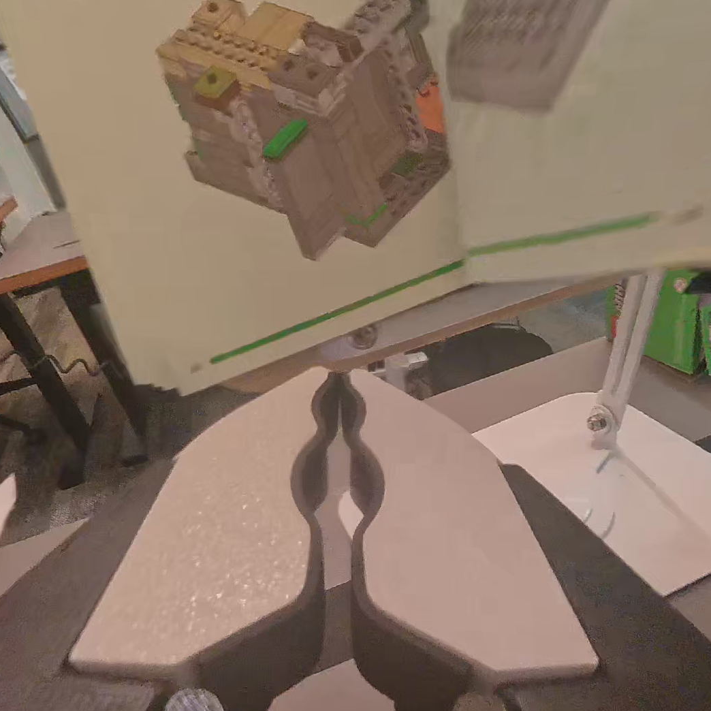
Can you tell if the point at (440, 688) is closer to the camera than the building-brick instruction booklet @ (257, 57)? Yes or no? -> Yes.
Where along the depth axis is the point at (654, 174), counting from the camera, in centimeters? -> That's 12 centimeters.
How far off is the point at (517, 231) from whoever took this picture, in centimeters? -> It's about 17 centimeters away.
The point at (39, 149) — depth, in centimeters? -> Roughly 460 centimeters.
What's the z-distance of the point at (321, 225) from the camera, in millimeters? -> The depth is 199 millimeters.
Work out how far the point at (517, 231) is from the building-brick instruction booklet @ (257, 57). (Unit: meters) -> Around 0.11 meters.
